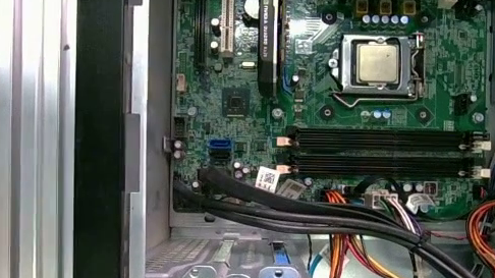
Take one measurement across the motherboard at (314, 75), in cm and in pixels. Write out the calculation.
Physical size ~ 24.4 cm
Edge pixels: (176, 75), (488, 77)
Apparent size = sqrt((488 - 176)**2 + (77 - 75)**2) = 312 px
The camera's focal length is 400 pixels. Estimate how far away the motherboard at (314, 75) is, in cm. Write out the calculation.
Distance = focal length * physical size / apparent size = 400 * 24.4 / 312 = 31.3 cm
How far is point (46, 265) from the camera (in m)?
0.335
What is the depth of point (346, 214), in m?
0.251
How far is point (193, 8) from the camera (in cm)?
31.0
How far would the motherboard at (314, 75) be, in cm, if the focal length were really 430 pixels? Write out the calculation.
Distance = focal length * physical size / apparent size = 430 * 24.4 / 312 = 33.6 cm
